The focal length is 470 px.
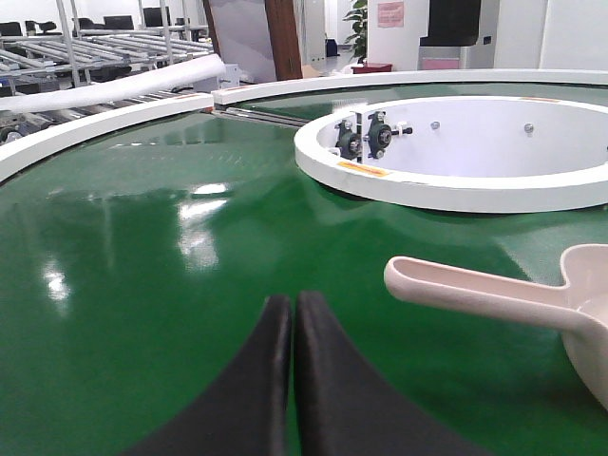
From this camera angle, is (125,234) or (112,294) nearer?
(112,294)

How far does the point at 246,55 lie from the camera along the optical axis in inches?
83.58

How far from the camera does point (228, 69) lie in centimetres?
191.4

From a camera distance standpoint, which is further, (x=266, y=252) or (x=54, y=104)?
(x=54, y=104)

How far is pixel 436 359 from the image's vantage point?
345 mm

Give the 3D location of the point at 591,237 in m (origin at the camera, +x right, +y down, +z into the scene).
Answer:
(0.319, 0.030, 0.503)

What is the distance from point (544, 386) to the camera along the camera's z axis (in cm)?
31.5

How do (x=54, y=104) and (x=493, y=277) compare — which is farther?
(x=54, y=104)

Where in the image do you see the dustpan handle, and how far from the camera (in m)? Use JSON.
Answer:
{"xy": [474, 291], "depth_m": 0.279}

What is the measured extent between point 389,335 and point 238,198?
1.166 ft

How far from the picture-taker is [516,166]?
106.5 centimetres

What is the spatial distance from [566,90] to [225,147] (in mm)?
1009

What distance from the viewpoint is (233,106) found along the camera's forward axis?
1378 mm

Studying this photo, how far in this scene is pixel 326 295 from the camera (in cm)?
43.1

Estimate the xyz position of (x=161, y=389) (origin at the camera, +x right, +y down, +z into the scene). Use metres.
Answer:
(-0.092, 0.126, 0.332)

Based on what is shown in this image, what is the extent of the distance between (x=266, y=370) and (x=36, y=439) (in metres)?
0.29

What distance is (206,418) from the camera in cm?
6.8

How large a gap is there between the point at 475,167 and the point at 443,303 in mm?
910
